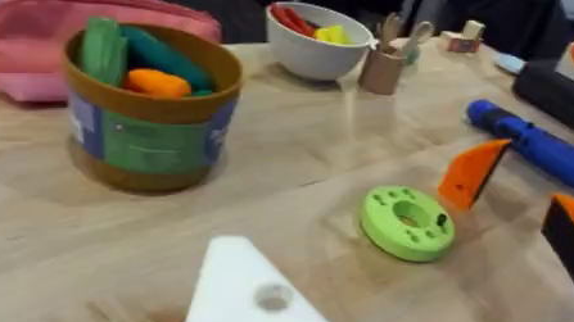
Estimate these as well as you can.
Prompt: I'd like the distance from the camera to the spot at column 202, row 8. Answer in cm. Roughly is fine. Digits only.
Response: 351

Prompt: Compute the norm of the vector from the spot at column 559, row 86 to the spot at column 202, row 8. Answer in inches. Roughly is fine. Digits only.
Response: 123

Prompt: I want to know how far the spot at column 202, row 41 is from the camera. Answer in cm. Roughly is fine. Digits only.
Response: 45

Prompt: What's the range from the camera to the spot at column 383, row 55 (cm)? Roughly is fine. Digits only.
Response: 66

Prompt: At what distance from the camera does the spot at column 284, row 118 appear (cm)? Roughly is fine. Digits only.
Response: 57

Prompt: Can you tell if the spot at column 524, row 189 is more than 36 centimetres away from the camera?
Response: yes

